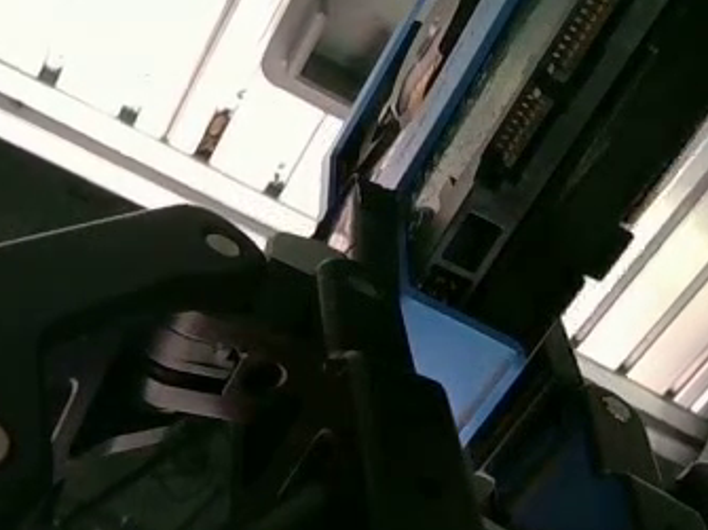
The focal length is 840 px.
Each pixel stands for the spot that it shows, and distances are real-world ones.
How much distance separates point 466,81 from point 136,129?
304 millimetres

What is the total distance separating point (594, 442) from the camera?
0.117 meters

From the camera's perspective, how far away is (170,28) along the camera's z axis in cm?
40.2

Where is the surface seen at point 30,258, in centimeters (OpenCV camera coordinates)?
(-3.6, -0.1, 9.5)

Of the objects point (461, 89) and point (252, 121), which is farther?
point (252, 121)

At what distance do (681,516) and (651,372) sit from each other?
17.02 inches

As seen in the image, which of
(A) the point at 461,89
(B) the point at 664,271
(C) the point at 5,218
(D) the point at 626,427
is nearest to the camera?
(D) the point at 626,427

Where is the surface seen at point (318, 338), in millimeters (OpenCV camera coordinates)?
(-5, 10, 115)

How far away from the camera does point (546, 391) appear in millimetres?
134

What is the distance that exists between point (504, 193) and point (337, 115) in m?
0.274

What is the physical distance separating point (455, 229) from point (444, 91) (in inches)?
1.34

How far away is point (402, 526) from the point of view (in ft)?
0.251

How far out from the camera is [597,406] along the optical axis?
127 mm

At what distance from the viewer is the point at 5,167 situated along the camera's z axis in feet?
4.191

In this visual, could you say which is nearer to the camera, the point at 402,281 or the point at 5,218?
the point at 402,281

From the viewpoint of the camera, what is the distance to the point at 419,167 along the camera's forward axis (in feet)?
0.517

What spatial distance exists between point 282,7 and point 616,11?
0.989 ft

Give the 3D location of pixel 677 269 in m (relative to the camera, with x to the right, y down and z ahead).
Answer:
(0.186, 0.002, 0.474)

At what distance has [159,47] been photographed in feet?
1.331

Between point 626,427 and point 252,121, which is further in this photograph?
point 252,121

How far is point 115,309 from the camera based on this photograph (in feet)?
0.311

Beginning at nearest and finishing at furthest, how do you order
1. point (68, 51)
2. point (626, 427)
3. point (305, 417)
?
point (305, 417) < point (626, 427) < point (68, 51)
